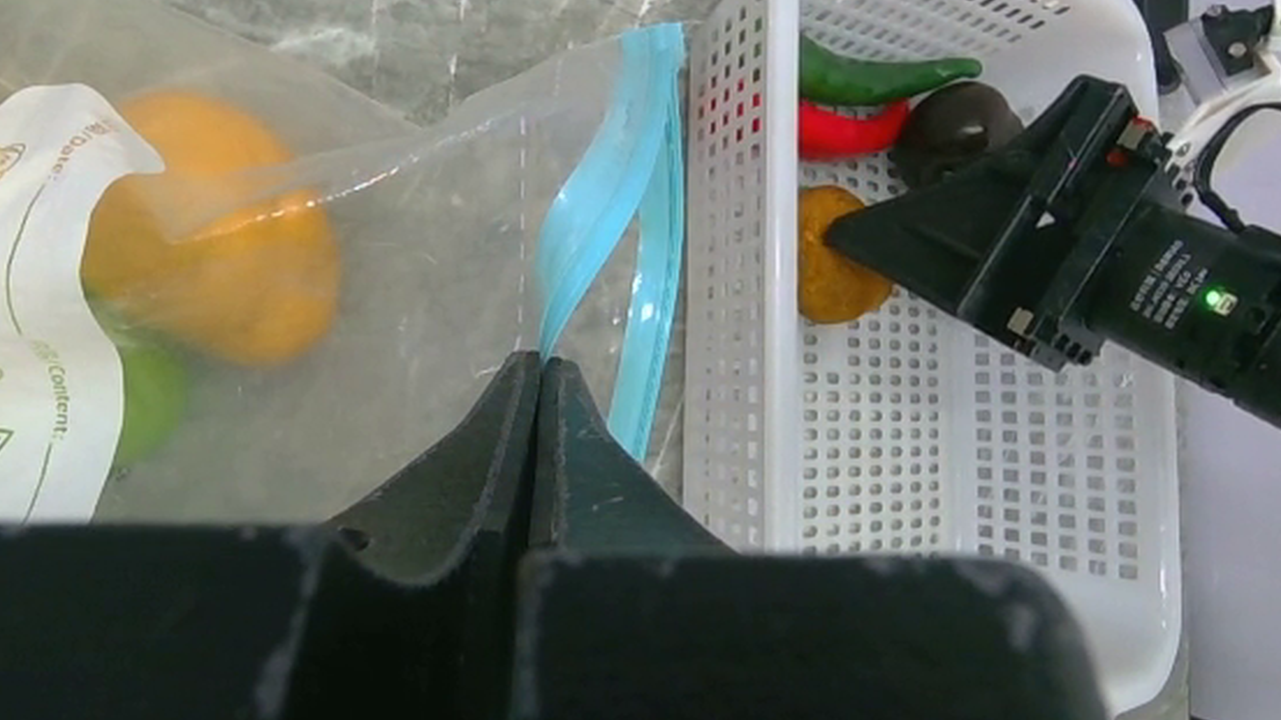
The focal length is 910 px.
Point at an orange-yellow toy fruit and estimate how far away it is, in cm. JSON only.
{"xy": [244, 285], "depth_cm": 31.1}
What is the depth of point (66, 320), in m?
0.226
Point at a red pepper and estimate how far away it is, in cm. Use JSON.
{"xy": [830, 135], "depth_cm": 44.3}
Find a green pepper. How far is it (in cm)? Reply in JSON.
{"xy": [830, 79], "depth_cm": 44.3}
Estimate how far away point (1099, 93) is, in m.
0.334
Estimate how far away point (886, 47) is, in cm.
47.2
